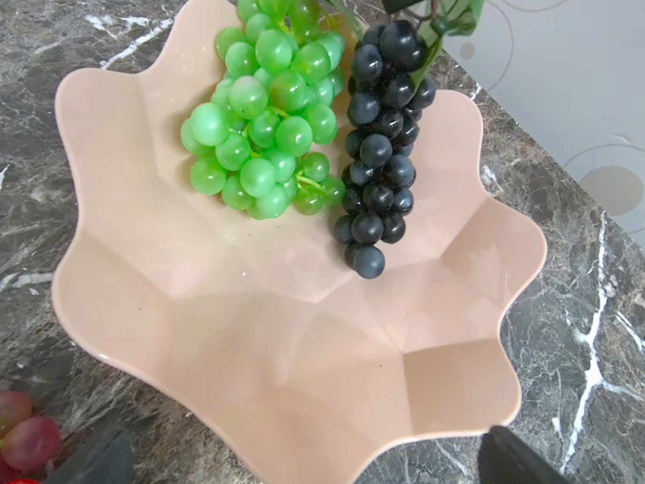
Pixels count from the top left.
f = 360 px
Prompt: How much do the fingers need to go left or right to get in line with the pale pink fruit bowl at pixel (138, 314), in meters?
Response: Just about 0.07 m left.

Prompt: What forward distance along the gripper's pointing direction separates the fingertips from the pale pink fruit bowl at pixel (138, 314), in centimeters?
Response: It's 6 cm.

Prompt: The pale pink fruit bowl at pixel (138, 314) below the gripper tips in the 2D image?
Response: No.

